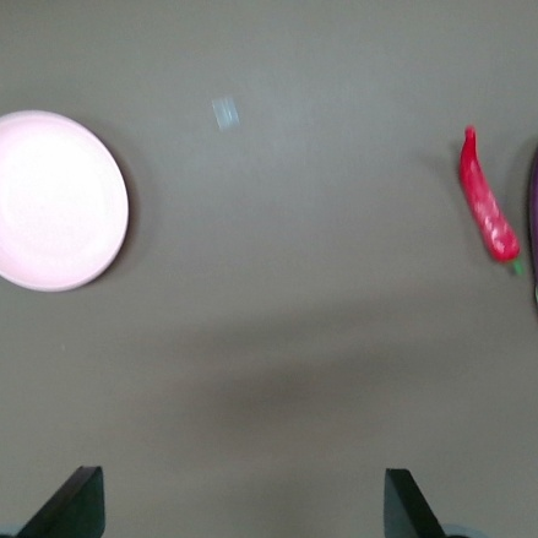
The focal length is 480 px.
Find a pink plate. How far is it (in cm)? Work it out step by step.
Location: (42, 196)
Edge pixels: (0, 117), (82, 283)
Size in the image = sqrt((82 - 0)^2 + (283 - 117)^2) = 185 px
Real size: about 20.2 cm
Distance = focal length * real size / size in the image = 480 * 20.2 / 185 = 52.4 cm
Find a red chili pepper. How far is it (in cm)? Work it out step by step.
Location: (499, 235)
Edge pixels: (463, 145), (508, 261)
Size in the image = sqrt((508 - 463)^2 + (261 - 145)^2) = 124 px
Real size: about 14.0 cm
Distance = focal length * real size / size in the image = 480 * 14.0 / 124 = 54.2 cm
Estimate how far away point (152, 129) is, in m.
0.543
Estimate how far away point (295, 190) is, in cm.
55.2
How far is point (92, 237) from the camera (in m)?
0.562
